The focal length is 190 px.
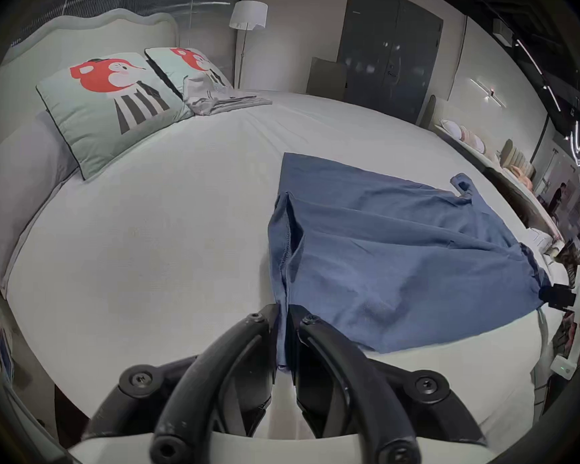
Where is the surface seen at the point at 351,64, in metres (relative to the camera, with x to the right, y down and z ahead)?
(0.827, -2.236, 1.804)

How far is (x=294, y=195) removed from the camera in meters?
0.254

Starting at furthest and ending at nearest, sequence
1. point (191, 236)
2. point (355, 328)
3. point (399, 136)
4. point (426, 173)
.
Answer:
point (399, 136) > point (426, 173) > point (191, 236) > point (355, 328)

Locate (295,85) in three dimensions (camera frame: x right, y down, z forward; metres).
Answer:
(0.073, -1.976, 2.063)

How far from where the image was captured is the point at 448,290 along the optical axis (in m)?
0.169

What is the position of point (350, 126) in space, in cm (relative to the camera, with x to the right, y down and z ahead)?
(20.7, -35.7, 56.1)

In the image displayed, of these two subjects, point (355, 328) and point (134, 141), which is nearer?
point (355, 328)

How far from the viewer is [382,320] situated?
0.486ft

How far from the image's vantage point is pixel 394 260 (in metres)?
0.192

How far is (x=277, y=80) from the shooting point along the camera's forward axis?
2020mm

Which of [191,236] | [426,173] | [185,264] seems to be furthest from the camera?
[426,173]

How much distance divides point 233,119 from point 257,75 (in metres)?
2.335

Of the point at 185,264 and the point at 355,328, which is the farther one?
the point at 185,264

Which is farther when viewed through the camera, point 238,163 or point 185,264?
point 238,163

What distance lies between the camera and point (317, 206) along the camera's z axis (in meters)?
0.241

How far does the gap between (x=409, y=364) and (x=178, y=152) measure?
1.566ft

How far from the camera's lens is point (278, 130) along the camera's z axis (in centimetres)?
43.1

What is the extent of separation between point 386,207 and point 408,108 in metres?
3.084

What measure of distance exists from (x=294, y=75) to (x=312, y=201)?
266.0 cm

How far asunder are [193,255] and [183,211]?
0.233ft

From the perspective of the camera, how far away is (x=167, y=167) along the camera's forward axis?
10.90 inches

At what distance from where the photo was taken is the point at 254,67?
73.89 inches

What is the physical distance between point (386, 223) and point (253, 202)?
177 millimetres
